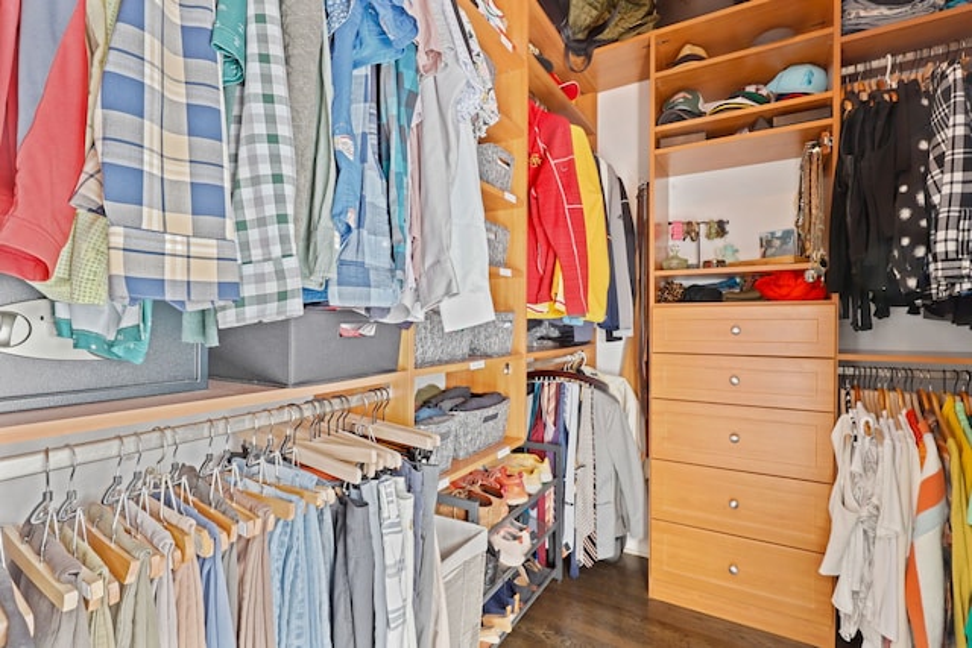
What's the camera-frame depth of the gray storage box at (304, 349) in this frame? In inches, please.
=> 46.2in
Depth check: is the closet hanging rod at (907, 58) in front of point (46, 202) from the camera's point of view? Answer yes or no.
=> No
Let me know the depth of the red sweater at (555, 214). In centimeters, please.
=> 193.2cm
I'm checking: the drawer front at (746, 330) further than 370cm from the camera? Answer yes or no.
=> No
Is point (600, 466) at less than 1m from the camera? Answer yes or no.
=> No
